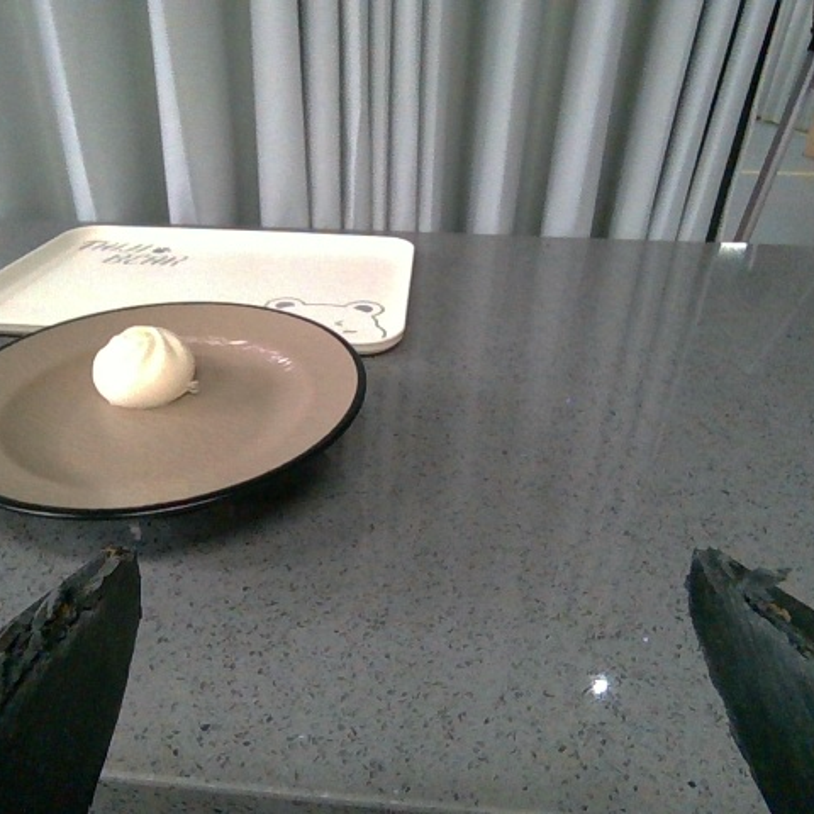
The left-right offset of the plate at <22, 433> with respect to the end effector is eighteen centimetres to the left.
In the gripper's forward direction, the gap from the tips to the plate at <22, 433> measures twenty-three centimetres.
